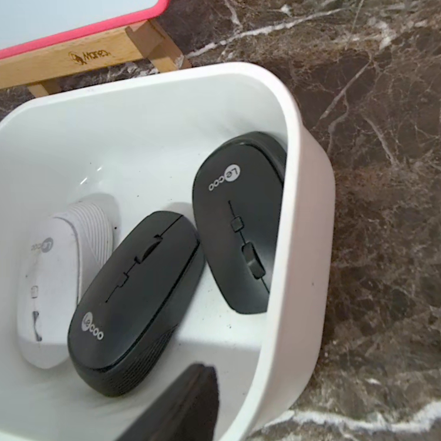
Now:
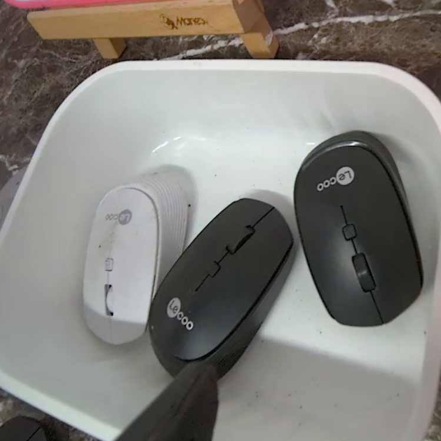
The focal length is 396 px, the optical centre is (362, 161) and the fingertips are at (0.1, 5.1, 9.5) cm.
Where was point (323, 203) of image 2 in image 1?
[215, 201]
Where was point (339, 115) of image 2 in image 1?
[232, 119]
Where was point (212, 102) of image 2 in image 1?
[118, 126]
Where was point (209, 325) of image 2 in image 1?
[122, 334]
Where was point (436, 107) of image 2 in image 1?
[281, 92]
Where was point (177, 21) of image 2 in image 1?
[84, 56]
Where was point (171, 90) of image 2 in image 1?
[77, 120]
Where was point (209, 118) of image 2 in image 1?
[124, 143]
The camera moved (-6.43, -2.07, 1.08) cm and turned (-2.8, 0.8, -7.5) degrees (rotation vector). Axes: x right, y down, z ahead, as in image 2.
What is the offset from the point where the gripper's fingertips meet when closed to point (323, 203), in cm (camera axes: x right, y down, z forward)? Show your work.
In image 1: (215, 201)
Lens distortion: small
Corrected for the turn = (215, 201) rotated by (2.8, -0.8, 7.5) degrees = (206, 162)
Disparity in x = 206 − 323 = -117 px
Pixels from centre = 206 − 362 = -156 px
Depth = (focal length × move right − pixels from centre × move ahead) ÷ disparity = (396 × (-6.43) − (-156) × 1.08) ÷ (-117) = (-2546.28 − (-168.48)) ÷ (-117) = -2377.8 ÷ (-117) = 20.3 cm
Right of the camera ≈ -2.0 cm
Down from the camera ≈ 2.0 cm
Offset = (right, down, depth) − fingertips = (-2.0, 2.0, 20.3) − (0.1, 5.1, 9.5) = (-2.1, -3.1, 10.8) cm
If I closed now, would that point be between the fingertips? no
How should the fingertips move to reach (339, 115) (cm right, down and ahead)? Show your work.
In image 1: (232, 119)
Lens distortion: small
Corrected for the turn = (232, 119) rotated by (2.8, -0.8, 7.5) degrees = (233, 82)
Disparity in x = 233 − 339 = -106 px
Pixels from centre = 233 − 362 = -129 px
Depth = (focal length × move right − pixels from centre × move ahead) ÷ disparity = (396 × (-6.43) − (-129) × 1.08) ÷ (-106) = (-2546.28 − (-139.32)) ÷ (-106) = -2406.96 ÷ (-106) = 22.7 cm
Right of the camera = (x − centre x) × depth ÷ focal length = (339 − 362) × 22.7 ÷ 396 = -1.3 cm
Down from the camera = (y − centre y) × depth ÷ focal length = (115 − 161) × 22.7 ÷ 396 = -2.6 cm
Offset = (right, down, depth) − fingertips = (-1.3, -2.6, 22.7) − (0.1, 5.1, 9.5) = (-1.4, -7.7, 13.2) cm
If I closed now, would that point be between the fingertips? no
